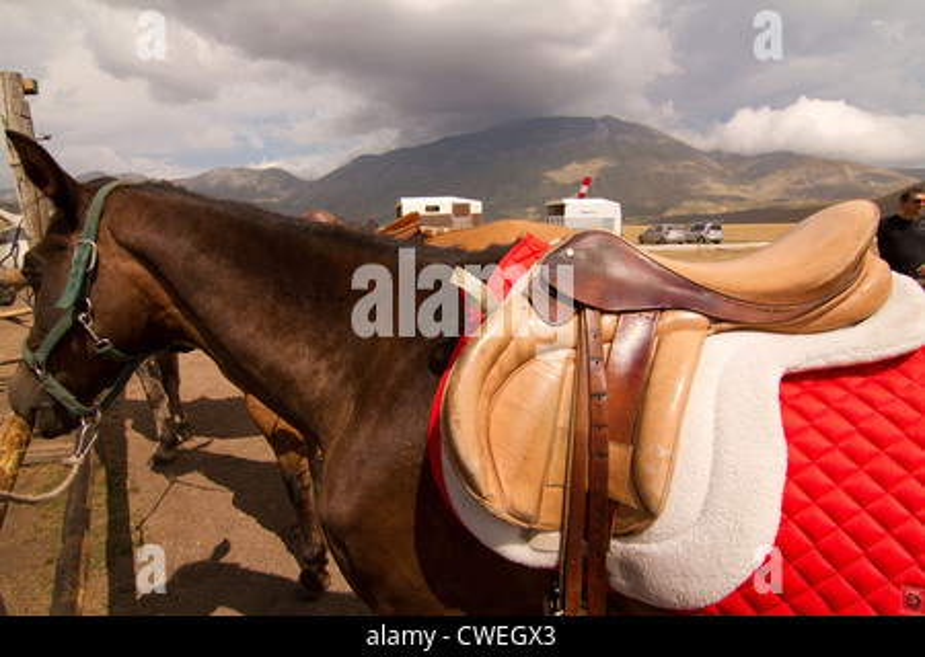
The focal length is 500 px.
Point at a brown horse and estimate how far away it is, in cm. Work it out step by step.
Position in the image: (278, 364)
Opposite edges: (11, 138), (545, 590)
Size in pixels = √((545 - 11)² + (590 - 138)²) = 700 px
Physical size ≈ 125.0 cm
Depth = focal length · physical size / size in pixels = 500 · 125.0 / 700 = 89.3 cm
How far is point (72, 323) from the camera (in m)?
0.896
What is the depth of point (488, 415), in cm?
71.4
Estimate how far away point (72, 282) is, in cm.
87.8
